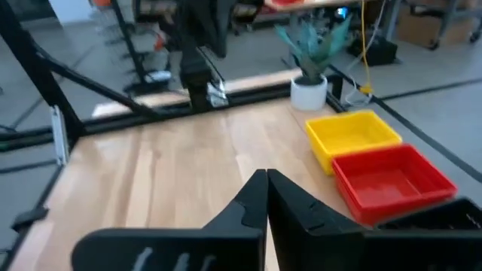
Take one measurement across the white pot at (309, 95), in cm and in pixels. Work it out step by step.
Actual size ≈ 9.4 cm
Opposite edges: (291, 92), (326, 92)
Size in the image = 326 - 291 = 35 px
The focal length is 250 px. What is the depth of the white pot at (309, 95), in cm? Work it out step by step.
Depth = focal length × actual size / size in the image = 250 × 9.4 / 35 = 67.1 cm
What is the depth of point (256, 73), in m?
2.86
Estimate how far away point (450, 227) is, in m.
0.37
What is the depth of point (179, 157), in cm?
58.1
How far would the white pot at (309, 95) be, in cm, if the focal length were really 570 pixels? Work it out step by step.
Depth = focal length × actual size / size in the image = 570 × 9.4 / 35 = 153.1 cm
